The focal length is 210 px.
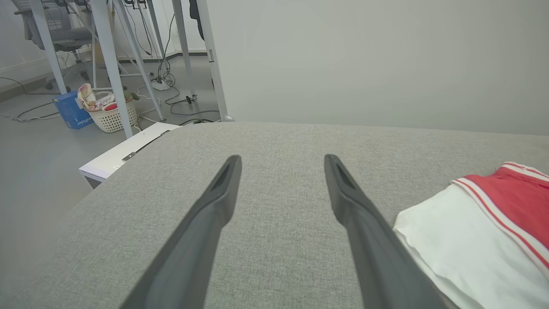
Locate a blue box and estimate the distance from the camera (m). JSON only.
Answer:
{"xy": [71, 111], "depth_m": 1.202}

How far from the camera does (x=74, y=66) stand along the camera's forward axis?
201.5 cm

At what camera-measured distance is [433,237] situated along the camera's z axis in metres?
0.19

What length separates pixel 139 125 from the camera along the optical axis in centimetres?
123.0

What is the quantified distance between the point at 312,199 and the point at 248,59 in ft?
1.59

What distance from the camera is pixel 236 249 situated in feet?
0.64

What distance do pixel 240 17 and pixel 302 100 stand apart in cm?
27.6

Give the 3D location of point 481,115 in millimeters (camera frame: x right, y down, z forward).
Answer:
(546, -86, 529)

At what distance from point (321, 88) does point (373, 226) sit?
567 mm

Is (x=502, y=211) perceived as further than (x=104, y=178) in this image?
No

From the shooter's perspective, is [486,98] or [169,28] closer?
[486,98]

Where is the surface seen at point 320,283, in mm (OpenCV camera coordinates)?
(37, 111, 168)

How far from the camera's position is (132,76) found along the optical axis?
2241mm

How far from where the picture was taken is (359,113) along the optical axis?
60.5cm

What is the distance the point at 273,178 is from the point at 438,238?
17.9cm

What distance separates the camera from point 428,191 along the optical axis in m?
0.24

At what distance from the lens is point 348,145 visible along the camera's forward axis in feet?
1.07

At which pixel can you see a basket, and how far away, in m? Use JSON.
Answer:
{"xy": [112, 117], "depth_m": 1.162}

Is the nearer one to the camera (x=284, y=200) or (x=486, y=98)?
(x=284, y=200)

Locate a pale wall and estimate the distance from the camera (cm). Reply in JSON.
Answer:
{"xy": [364, 55], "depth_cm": 51.9}
